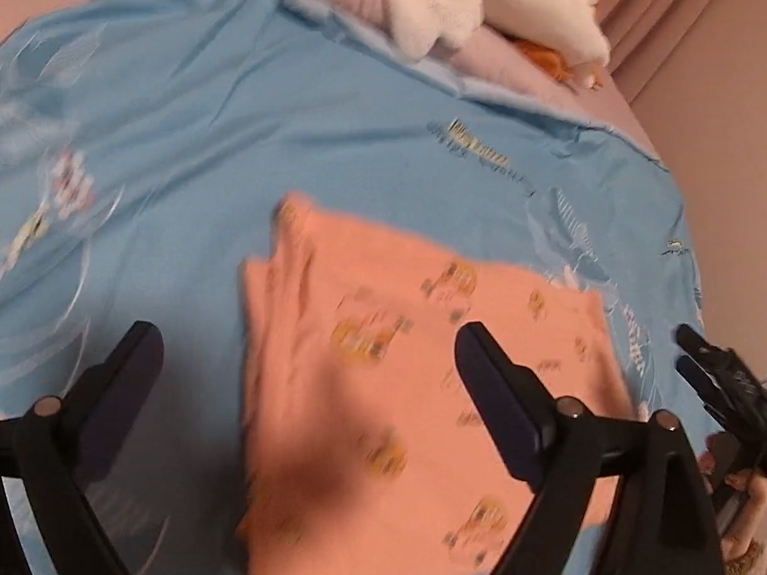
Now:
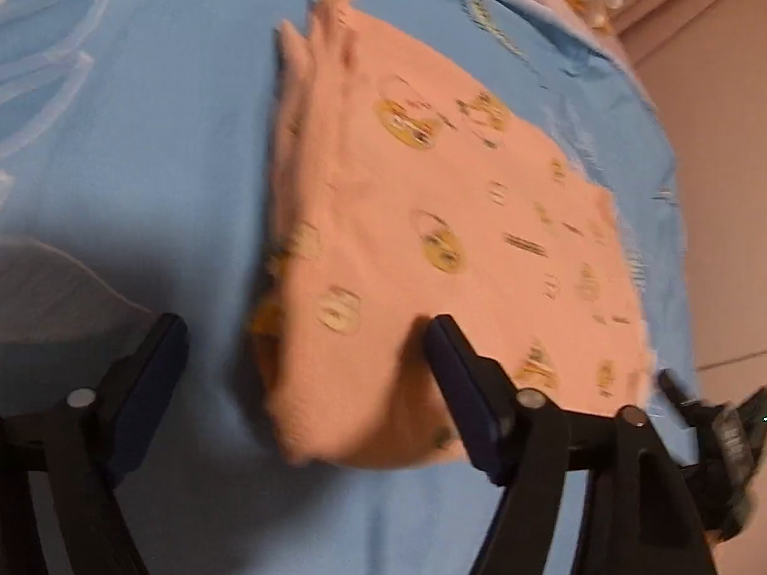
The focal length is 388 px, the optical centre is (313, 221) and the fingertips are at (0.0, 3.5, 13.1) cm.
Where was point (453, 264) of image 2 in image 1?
[397, 468]
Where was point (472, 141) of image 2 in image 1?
[434, 325]
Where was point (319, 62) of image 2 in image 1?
[275, 310]
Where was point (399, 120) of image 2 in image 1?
[353, 342]
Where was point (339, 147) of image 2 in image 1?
[287, 411]
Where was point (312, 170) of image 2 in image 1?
[265, 436]
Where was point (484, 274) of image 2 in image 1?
[430, 463]
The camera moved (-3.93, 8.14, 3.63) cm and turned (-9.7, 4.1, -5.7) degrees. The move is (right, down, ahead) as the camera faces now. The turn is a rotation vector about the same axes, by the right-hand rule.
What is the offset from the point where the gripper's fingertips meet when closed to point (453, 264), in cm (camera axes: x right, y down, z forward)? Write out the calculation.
In image 1: (397, 468)
Lens distortion: too large to triangulate
Estimated depth ≈ 14.9 cm
Right of the camera ≈ 5.7 cm
Down from the camera ≈ 1.8 cm
Offset = (right, down, depth) - fingertips = (5.7, 1.8, 14.9) - (0.0, 3.5, 13.1) = (5.7, -1.7, 1.8) cm
Is that point where the fingertips would close? no
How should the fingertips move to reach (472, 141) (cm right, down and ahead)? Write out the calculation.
In image 1: (434, 325)
Lens distortion: too large to triangulate
Estimated depth ≈ 20.9 cm
Right of the camera ≈ 9.3 cm
Down from the camera ≈ -4.7 cm
Offset = (right, down, depth) - fingertips = (9.3, -4.7, 20.9) - (0.0, 3.5, 13.1) = (9.3, -8.2, 7.8) cm
Is that point where the fingertips would close? no
